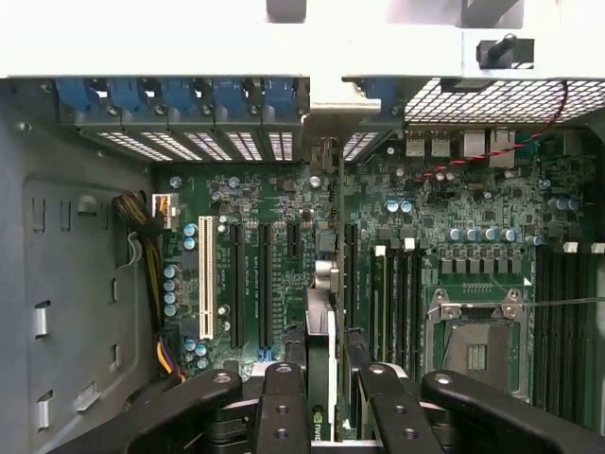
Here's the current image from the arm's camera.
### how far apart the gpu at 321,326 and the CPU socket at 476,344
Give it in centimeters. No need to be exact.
19 cm

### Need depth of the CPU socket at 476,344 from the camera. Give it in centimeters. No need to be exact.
28 cm

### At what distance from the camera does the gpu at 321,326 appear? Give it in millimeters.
139 mm

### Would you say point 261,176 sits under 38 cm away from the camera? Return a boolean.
True

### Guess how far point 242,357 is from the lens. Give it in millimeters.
271 mm

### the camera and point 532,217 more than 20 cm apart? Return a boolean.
True

